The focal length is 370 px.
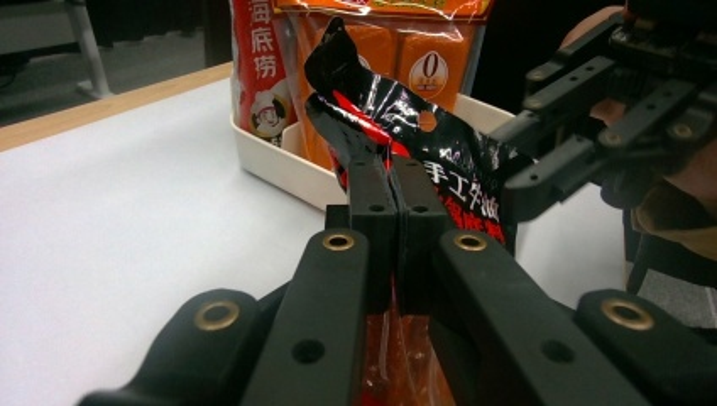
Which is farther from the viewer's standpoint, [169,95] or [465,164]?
[169,95]

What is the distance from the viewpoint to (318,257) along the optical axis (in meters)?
0.070

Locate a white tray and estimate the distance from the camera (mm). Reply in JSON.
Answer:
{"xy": [279, 166], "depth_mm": 310}

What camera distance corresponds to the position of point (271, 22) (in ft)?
0.907

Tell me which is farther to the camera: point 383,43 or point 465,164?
point 383,43

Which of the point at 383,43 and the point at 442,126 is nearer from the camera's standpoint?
the point at 442,126

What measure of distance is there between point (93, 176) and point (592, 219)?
481 millimetres

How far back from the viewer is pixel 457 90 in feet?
1.054

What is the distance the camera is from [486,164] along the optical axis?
0.138 metres

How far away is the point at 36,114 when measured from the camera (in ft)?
4.634

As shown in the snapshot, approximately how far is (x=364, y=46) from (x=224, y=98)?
0.822 feet

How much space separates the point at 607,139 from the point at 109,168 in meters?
0.366

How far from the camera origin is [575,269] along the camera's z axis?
32.4 centimetres

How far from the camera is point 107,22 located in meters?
1.862

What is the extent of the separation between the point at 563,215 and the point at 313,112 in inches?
13.76

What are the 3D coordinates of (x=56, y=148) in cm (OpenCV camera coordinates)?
(-27.5, -5.0, 33.1)

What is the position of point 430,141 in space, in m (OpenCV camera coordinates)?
(0.025, -0.022, 0.129)

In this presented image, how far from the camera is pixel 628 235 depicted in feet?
1.236
